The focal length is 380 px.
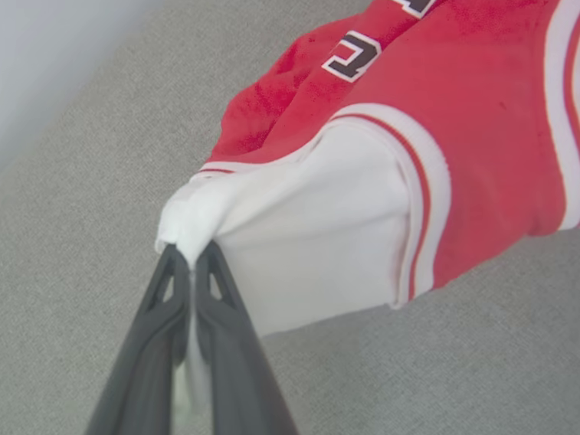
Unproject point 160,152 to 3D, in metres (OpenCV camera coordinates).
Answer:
(-0.116, -0.060, 0.325)

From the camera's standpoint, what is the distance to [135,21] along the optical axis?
50.9 centimetres

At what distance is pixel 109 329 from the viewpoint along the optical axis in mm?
293

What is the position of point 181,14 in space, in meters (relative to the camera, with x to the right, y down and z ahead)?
(-0.109, -0.210, 0.370)

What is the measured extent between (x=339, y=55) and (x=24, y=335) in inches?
13.90

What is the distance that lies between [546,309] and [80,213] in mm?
370

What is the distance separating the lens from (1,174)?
0.377m

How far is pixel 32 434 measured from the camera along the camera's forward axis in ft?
0.939

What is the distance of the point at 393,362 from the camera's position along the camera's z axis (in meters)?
0.267

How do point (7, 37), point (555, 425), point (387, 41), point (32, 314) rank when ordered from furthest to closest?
point (7, 37) → point (32, 314) → point (555, 425) → point (387, 41)

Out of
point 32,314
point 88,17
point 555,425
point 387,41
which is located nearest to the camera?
point 387,41

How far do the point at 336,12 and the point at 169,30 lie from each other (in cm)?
16.6

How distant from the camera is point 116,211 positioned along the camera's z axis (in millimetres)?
319

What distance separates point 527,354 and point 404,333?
7.4 centimetres

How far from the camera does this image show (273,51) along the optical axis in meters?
0.329

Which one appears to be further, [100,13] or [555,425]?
[100,13]

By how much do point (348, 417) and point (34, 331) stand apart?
10.99 inches

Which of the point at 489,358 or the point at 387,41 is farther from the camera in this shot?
the point at 489,358

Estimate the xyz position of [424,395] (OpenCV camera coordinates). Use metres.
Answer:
(0.087, 0.117, 0.263)

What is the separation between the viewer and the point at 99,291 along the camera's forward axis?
0.994 feet

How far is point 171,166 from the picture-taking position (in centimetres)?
31.9

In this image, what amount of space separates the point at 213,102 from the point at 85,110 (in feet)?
0.508

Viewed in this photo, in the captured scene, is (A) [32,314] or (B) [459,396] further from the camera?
(A) [32,314]
